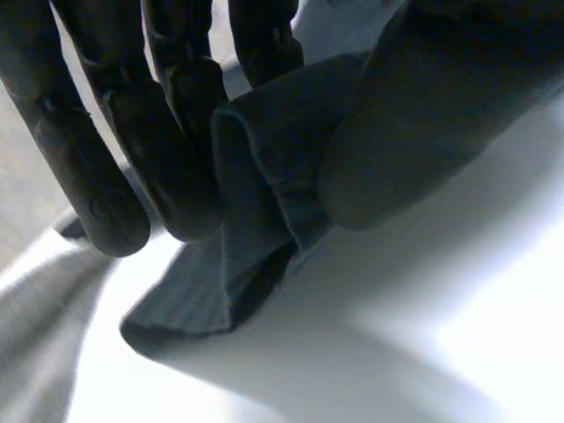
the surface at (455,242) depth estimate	24 cm
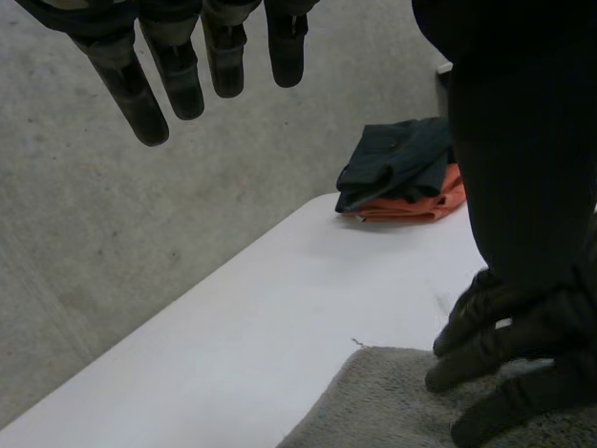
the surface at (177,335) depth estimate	58 cm
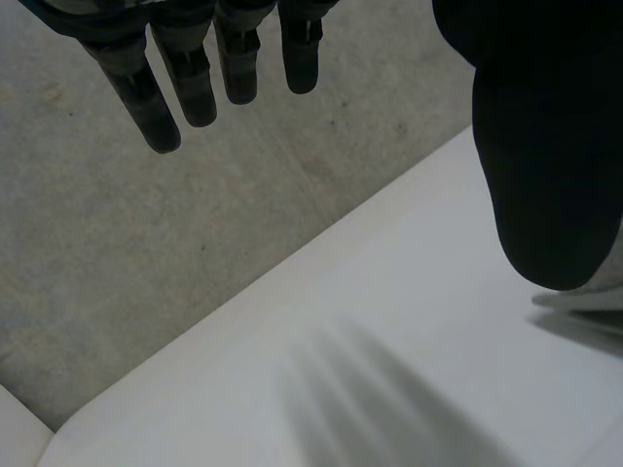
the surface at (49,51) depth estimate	54 cm
